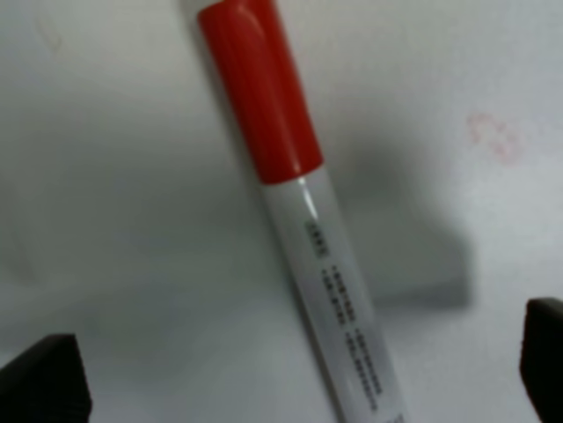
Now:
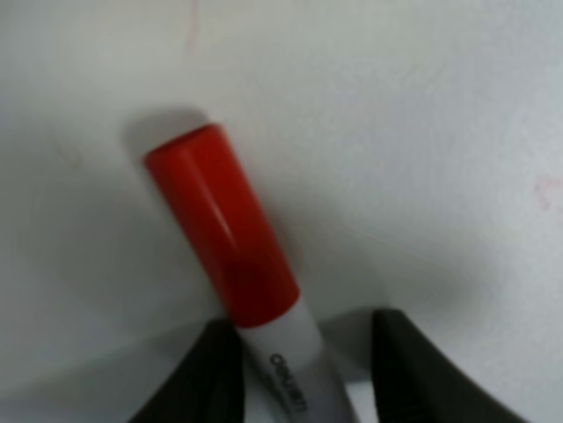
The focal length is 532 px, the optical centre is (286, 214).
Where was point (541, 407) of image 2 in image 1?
[457, 333]
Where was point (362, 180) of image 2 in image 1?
[318, 97]
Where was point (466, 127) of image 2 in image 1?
[414, 60]
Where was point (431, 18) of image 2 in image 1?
out of view
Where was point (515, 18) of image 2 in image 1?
out of view
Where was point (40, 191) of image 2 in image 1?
[22, 68]
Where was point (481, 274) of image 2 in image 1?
[414, 200]
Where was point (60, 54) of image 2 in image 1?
out of view
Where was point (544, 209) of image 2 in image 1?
[476, 145]
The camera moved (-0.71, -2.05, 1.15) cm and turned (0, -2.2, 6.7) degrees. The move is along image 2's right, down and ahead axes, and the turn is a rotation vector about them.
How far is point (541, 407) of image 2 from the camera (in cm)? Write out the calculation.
In image 1: (457, 333)
Lens distortion: small
Without the rotation = (457, 333) rotated by (0, 2.2, -6.7) degrees = (493, 312)
Parallax in y = 312 - 407 = -95 px
Pixels from centre = 312 - 214 = 98 px
Depth = (focal length * move down - pixels from centre * move ahead) / parallax = (532 * (-2.05) - 98 * 1.15) / (-95) = (-1090.6 - 112.7) / (-95) = -1203.3 / (-95) = 12.7 cm
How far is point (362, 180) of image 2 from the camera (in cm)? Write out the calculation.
In image 1: (318, 97)
Lens distortion: small
Without the rotation = (318, 97) rotated by (0, 2.2, -6.7) degrees = (325, 93)
Parallax in y = 93 - 180 = -87 px
Pixels from centre = 93 - 214 = -121 px
Depth = (focal length * move down - pixels from centre * move ahead) / parallax = (532 * (-2.05) - (-121) * 1.15) / (-87) = (-1090.6 - (-139.15)) / (-87) = -951.45 / (-87) = 10.9 cm
